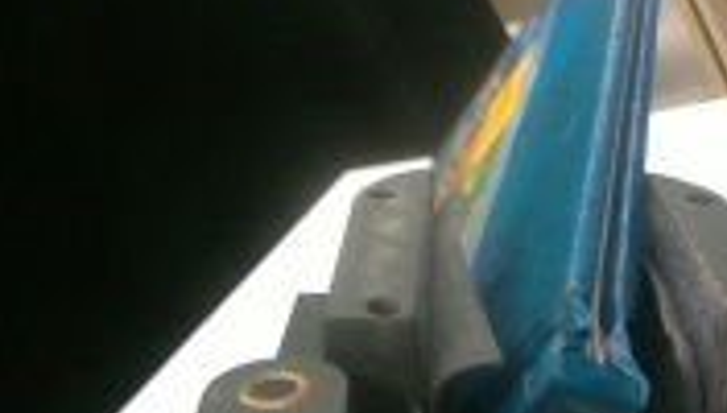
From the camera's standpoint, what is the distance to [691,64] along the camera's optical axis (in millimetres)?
2064

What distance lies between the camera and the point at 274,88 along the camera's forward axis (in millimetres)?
1603

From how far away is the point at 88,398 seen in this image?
1.341 metres

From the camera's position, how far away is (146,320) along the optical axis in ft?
4.633

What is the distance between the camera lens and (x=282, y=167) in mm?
1603

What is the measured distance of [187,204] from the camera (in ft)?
4.842

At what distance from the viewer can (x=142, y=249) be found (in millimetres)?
1420

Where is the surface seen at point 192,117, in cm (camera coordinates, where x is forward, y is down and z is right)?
(149.7, -14.6, -27.6)

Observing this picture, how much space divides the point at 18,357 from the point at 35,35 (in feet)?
1.514

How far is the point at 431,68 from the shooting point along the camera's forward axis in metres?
1.702

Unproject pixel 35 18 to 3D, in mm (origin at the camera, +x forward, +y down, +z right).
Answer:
(1348, -275, -474)

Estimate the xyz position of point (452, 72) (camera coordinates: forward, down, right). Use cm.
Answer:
(169.6, -25.6, 17.3)

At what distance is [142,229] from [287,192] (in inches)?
11.03

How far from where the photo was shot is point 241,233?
1534 millimetres
